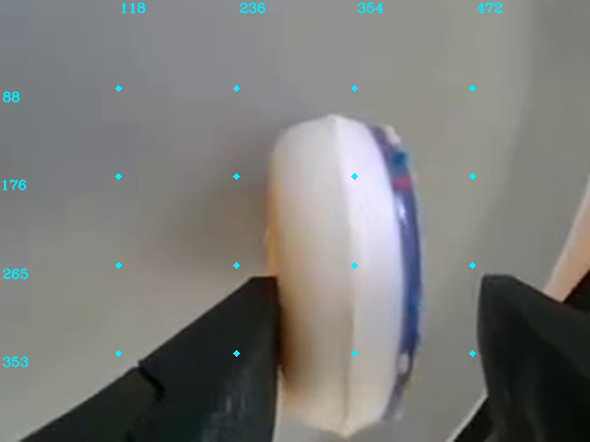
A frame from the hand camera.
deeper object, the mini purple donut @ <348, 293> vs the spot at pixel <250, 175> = spot at pixel <250, 175>
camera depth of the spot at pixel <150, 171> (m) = 0.12
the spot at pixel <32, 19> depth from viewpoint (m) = 0.10
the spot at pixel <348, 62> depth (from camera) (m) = 0.13
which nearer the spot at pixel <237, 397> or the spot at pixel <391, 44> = spot at pixel <237, 397>
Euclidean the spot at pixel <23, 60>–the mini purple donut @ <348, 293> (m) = 0.06
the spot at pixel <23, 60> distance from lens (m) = 0.10
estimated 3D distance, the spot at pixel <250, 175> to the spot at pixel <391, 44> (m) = 0.04
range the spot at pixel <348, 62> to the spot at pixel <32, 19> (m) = 0.06
